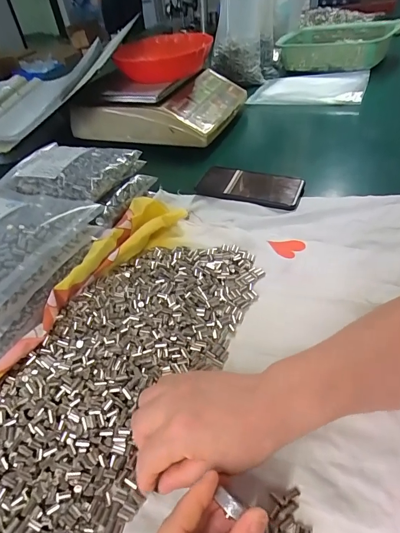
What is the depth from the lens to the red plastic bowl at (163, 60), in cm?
77.1
